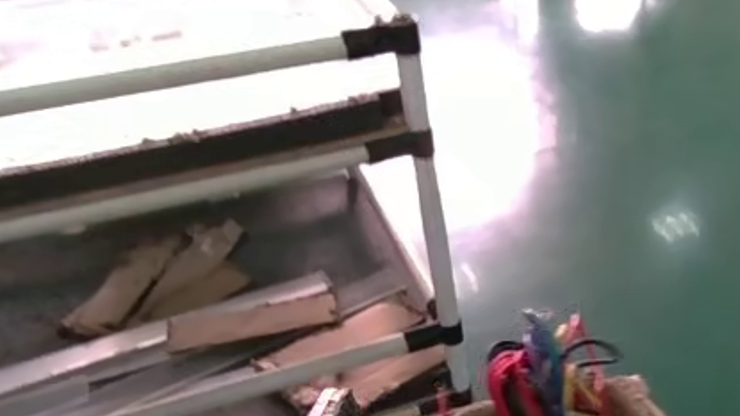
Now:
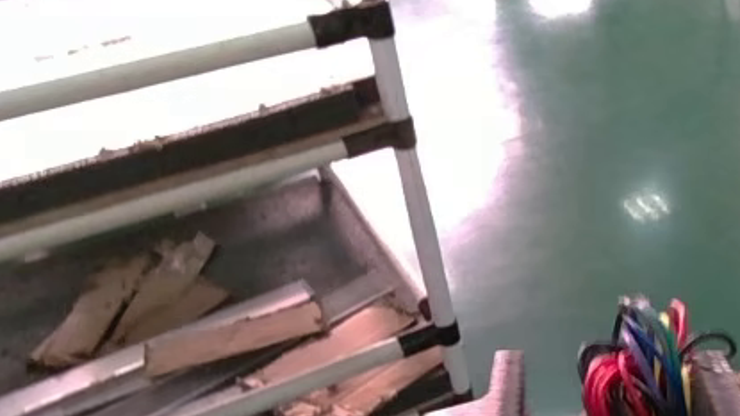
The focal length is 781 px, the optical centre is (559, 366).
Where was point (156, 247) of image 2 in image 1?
[187, 230]
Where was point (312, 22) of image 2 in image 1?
[345, 36]
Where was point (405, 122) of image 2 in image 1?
[425, 133]
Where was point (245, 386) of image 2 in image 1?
[258, 367]
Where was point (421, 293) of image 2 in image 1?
[430, 294]
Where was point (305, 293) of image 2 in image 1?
[323, 285]
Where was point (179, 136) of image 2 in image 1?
[215, 132]
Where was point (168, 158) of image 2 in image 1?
[203, 151]
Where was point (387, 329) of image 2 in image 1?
[396, 324]
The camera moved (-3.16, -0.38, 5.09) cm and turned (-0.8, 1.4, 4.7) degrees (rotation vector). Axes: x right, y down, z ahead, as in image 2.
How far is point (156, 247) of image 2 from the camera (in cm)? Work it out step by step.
Same point in image 1: (187, 230)
Lens distortion: small
Corrected for the turn = (187, 230) rotated by (0.8, -1.4, -4.7) degrees = (152, 249)
Disparity in x = 152 - 156 = -4 px, too small to triangulate
Depth by eye ≈ 131.7 cm
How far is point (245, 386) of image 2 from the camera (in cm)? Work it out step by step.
Same point in image 1: (258, 367)
Lens distortion: small
Corrected for the turn = (258, 367) rotated by (0.8, -1.4, -4.7) degrees = (237, 382)
Disparity in x = 237 - 245 = -8 px, too small to triangulate
Depth by eye ≈ 104.0 cm
